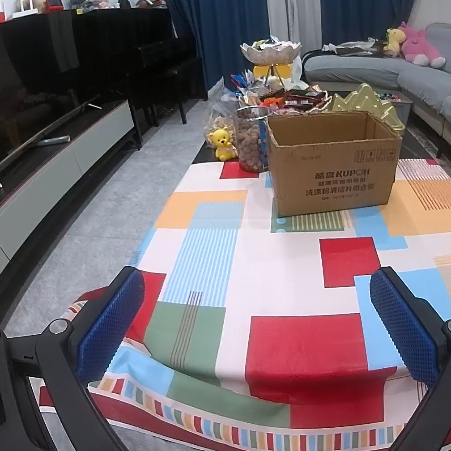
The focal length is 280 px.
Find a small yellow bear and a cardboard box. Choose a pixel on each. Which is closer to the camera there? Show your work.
Small yellow bear: pixel (219, 137), depth ≈ 70.8 cm
Cardboard box: pixel (331, 162), depth ≈ 45.4 cm
Depths: 45.4 < 70.8
Answer: cardboard box
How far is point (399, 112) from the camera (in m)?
1.750
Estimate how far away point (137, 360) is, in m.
0.246
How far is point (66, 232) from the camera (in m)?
1.169
